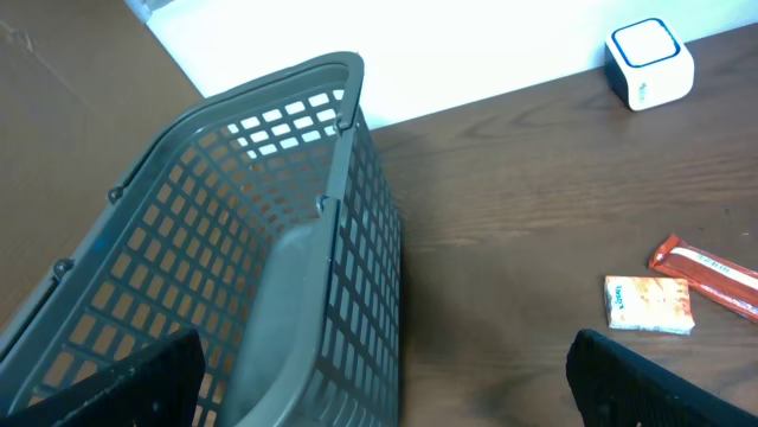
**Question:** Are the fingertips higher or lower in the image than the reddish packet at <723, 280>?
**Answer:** lower

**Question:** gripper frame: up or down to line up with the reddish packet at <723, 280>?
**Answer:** down

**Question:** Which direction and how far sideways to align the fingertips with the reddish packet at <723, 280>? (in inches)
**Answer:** right 13.4 inches

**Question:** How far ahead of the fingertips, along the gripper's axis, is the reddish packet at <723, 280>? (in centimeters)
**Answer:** 24.2 centimeters

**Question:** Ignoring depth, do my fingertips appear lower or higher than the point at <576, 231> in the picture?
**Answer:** lower

